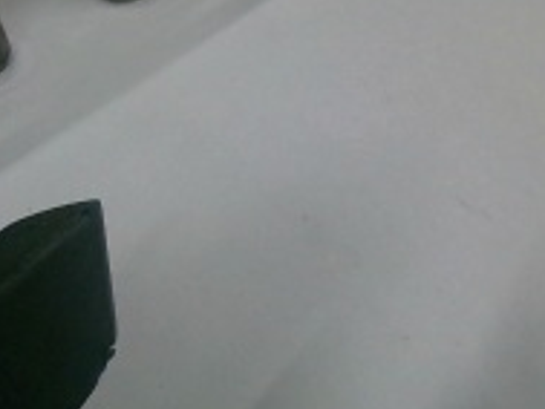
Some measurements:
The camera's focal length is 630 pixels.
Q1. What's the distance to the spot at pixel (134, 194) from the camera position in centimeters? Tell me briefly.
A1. I'd say 16.5 cm.

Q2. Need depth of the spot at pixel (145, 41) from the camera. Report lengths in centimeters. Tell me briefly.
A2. It's roughly 20.1 cm from the lens.

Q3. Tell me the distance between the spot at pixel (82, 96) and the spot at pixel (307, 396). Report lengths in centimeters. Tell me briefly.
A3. roughly 10.8 cm

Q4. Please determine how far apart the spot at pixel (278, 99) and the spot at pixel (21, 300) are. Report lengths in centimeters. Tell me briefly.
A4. Best guess: 12.5 cm.

